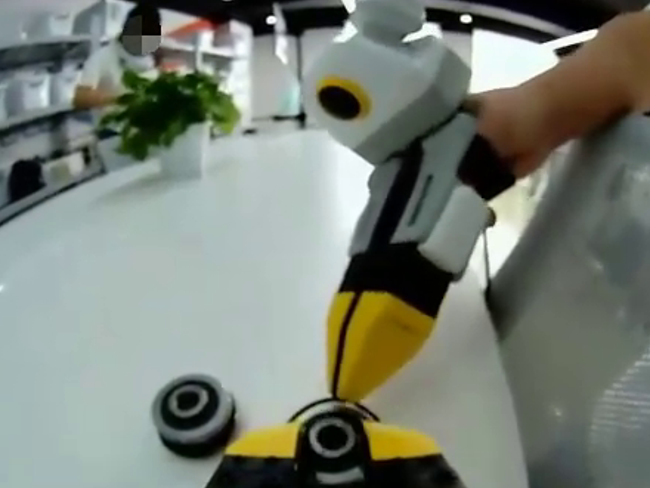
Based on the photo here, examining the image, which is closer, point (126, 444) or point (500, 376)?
point (126, 444)

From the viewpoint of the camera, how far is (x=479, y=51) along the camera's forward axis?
411.3 cm

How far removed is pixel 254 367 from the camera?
17.3 centimetres

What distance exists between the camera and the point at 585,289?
15.3 centimetres

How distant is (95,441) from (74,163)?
261.9cm

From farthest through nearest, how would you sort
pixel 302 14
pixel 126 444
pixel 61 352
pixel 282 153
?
pixel 302 14 > pixel 282 153 > pixel 61 352 > pixel 126 444

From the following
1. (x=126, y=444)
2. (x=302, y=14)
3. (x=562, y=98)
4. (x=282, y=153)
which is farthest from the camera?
(x=302, y=14)

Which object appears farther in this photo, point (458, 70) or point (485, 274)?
point (485, 274)

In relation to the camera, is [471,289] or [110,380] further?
[471,289]

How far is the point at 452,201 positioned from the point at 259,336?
0.487 ft

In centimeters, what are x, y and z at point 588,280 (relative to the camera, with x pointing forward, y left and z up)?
(15.3, -17.4, -1.8)

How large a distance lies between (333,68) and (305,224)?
0.847ft

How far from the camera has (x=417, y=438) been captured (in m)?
0.085

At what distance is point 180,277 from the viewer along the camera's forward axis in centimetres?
27.2

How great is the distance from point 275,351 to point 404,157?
13.6cm

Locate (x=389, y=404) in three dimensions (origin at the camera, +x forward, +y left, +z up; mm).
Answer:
(147, -34, -83)

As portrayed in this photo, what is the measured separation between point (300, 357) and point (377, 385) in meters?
0.074

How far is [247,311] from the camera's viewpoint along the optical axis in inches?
8.82

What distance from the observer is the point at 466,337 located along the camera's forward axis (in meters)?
0.191

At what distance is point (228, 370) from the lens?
0.170 metres

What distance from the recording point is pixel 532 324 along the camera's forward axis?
0.627 feet

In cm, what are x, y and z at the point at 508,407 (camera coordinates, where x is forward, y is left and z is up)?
(13.5, -10.3, -8.7)
